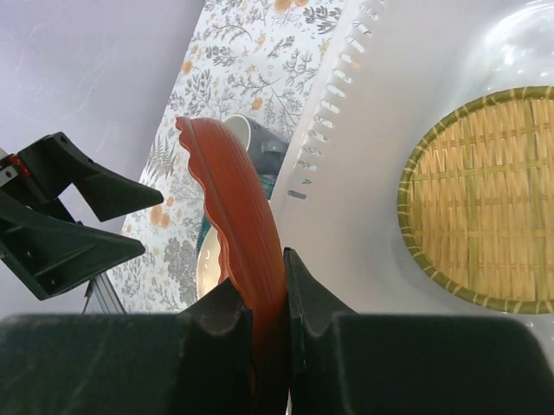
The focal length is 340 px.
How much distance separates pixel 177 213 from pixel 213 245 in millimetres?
218

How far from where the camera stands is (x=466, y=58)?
315 mm

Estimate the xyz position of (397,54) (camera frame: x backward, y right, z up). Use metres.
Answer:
(-0.271, 0.097, 0.126)

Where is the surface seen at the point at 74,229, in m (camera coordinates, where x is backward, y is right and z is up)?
(-0.261, -0.157, -0.014)

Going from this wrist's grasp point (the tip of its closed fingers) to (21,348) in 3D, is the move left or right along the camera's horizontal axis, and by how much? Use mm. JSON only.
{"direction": "left", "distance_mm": 23}

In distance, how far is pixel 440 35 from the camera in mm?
289

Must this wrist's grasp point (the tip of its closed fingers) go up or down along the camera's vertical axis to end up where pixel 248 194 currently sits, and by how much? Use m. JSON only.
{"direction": "up", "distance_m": 0.024}

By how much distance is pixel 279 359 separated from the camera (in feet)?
0.296

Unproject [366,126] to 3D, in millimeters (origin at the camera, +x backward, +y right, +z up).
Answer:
(-282, 74, 70)

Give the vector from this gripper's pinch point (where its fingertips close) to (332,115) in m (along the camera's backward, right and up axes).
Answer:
(-0.109, 0.044, 0.092)

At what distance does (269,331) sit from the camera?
0.089 m

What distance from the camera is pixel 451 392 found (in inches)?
1.17

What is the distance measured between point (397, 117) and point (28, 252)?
322 mm

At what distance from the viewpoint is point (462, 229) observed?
294 millimetres

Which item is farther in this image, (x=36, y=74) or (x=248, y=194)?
(x=36, y=74)

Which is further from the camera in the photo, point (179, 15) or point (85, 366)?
point (179, 15)

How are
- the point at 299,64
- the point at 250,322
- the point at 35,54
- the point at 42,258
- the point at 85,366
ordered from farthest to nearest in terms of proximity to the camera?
the point at 35,54, the point at 299,64, the point at 42,258, the point at 250,322, the point at 85,366

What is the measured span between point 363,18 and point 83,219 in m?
0.730

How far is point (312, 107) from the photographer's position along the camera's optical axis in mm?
254

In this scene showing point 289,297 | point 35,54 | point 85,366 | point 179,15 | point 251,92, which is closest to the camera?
point 85,366

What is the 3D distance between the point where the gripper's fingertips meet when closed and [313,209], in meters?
0.132

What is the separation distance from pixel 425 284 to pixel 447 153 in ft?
0.401

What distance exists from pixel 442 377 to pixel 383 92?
283 millimetres

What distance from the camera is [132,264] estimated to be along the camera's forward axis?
727mm

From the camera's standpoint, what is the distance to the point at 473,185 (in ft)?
0.964

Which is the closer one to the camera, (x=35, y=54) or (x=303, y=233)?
(x=303, y=233)

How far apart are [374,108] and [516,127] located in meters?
0.116
